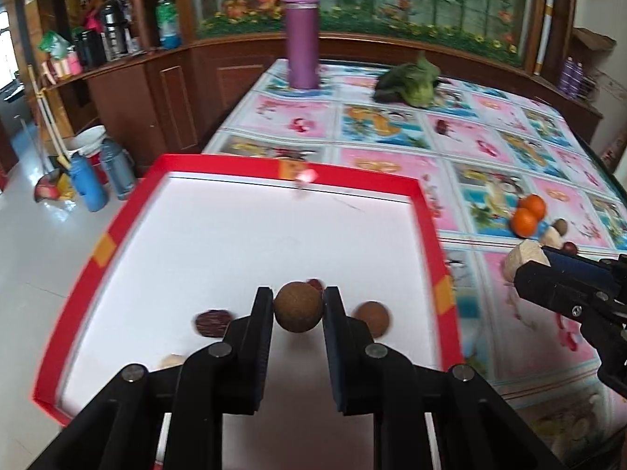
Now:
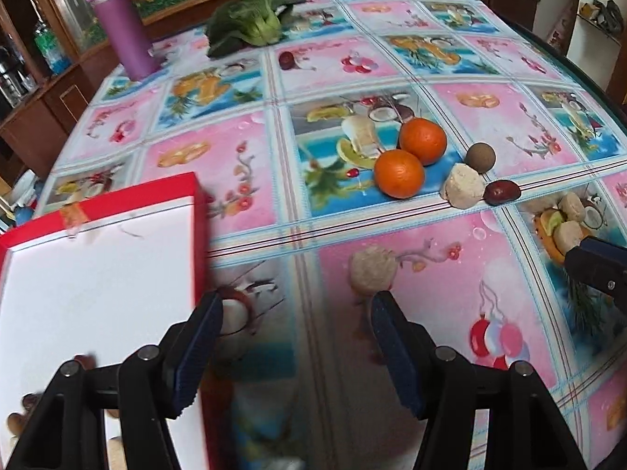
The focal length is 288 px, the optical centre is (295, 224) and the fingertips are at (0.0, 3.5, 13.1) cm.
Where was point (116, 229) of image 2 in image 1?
[329, 197]
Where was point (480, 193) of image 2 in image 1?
[560, 245]
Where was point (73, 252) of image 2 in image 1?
[278, 200]
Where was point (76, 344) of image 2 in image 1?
[290, 272]
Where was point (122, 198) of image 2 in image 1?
[351, 176]
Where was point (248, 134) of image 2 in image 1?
[427, 170]
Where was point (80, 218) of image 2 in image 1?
[308, 175]
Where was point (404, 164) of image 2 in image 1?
[531, 217]
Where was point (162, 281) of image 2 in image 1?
[387, 245]
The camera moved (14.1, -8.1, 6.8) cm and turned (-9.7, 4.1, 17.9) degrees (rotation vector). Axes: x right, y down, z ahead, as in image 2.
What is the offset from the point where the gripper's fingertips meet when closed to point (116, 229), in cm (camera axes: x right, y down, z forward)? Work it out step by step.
Same point in image 1: (329, 197)
Lens distortion: too large to triangulate
Depth ≈ 19.7 cm
Right of the camera ≈ -14.3 cm
Down from the camera ≈ 0.4 cm
From the fingertips = (right, down, depth) - fingertips = (-14.3, 0.4, 19.7) - (0.0, 3.5, 13.1) = (-14.3, -3.1, 6.6) cm
Between the fingers? no
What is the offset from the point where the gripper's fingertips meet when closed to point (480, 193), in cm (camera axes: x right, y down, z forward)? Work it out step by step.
Same point in image 1: (560, 245)
Lens distortion: too large to triangulate
Depth ≈ 15.6 cm
Right of the camera ≈ 11.8 cm
Down from the camera ≈ -2.0 cm
From the fingertips = (right, down, depth) - fingertips = (11.8, -2.0, 15.6) - (0.0, 3.5, 13.1) = (11.8, -5.5, 2.5) cm
Between the fingers? no
